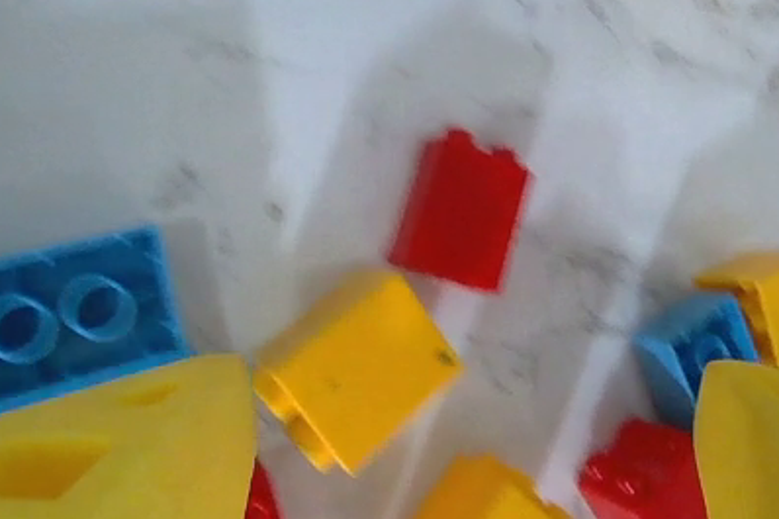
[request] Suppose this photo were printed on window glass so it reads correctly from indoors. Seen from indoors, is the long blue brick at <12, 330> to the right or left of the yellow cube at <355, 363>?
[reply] Left
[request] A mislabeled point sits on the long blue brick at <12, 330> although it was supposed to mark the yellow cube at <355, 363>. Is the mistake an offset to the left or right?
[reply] Left
